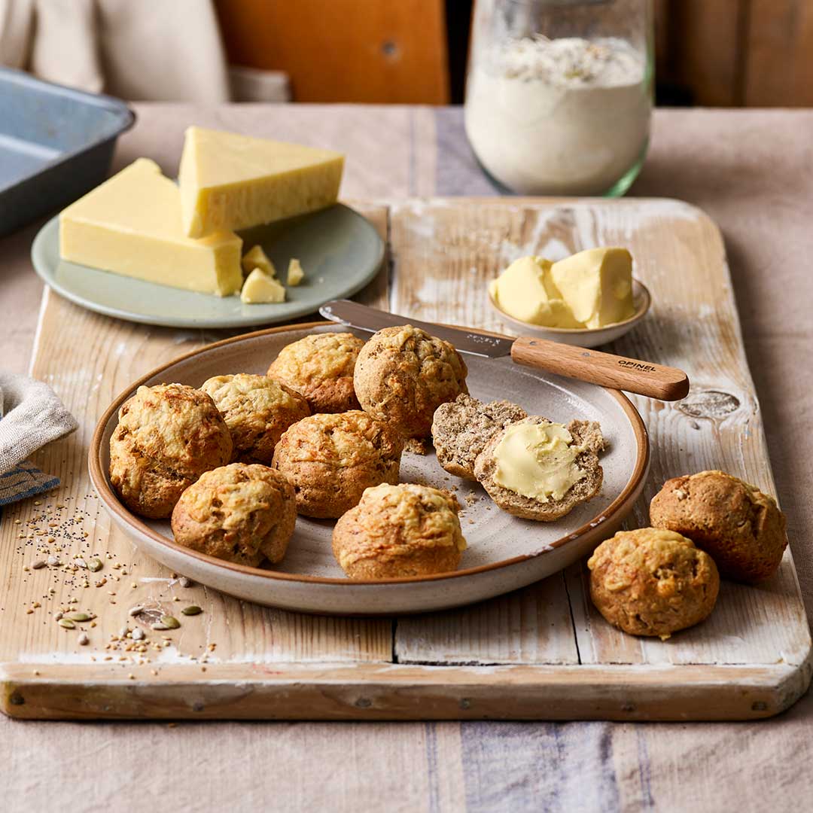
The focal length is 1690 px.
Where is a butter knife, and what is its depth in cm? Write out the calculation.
Pixel: (530, 351)
Edges: (318, 309), (686, 387)
Span in pixels = sqrt((686 - 318)^2 + (387 - 309)^2) = 376 px
Physical span: about 20.7 cm
Distance = focal length * physical span / span in pixels = 1690 * 20.7 / 376 = 93.0 cm
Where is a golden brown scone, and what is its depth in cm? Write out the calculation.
Pixel: (724, 522)
Edges: (664, 487), (781, 555)
Span in pixels = sqrt((781 - 664)^2 + (555 - 487)^2) = 135 px
Physical span: about 6.6 cm
Distance = focal length * physical span / span in pixels = 1690 * 6.6 / 135 = 82.6 cm
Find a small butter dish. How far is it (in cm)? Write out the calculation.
Pixel: (583, 333)
Edges: (508, 324), (644, 315)
Span in pixels = sqrt((644 - 508)^2 + (324 - 315)^2) = 136 px
Physical span: about 8.2 cm
Distance = focal length * physical span / span in pixels = 1690 * 8.2 / 136 = 101.9 cm
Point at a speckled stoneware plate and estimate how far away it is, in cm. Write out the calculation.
Pixel: (479, 517)
Edges: (105, 505), (642, 485)
Span in pixels = sqrt((642 - 105)^2 + (505 - 485)^2) = 537 px
Physical span: about 27.1 cm
Distance = focal length * physical span / span in pixels = 1690 * 27.1 / 537 = 85.3 cm
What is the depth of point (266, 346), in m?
0.984
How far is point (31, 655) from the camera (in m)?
0.799
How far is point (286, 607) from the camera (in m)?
0.804
